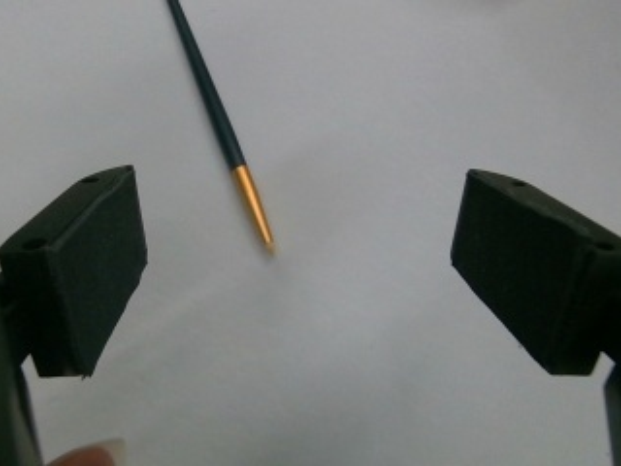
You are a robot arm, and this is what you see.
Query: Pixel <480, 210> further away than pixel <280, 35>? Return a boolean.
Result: False
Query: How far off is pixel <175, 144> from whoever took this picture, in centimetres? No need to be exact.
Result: 18
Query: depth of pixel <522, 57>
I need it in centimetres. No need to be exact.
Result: 24
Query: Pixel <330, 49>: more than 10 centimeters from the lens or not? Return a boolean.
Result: True
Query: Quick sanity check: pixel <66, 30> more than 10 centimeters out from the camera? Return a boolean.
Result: True
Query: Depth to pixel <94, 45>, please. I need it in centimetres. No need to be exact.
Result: 19
